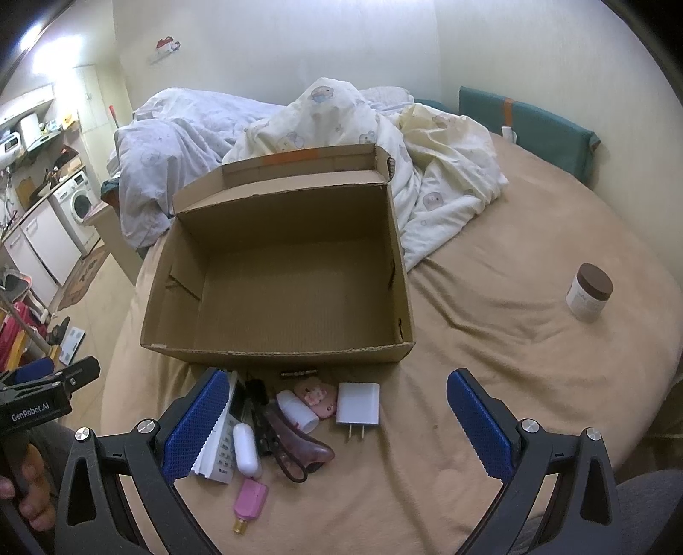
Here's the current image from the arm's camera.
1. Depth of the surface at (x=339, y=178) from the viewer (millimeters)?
330 mm
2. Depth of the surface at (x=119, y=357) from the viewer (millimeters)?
321 mm
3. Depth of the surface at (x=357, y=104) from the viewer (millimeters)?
441 mm
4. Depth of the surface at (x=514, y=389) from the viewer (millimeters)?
230 mm
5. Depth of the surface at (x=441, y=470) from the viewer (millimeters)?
192 mm
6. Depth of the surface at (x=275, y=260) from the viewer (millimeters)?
365 mm
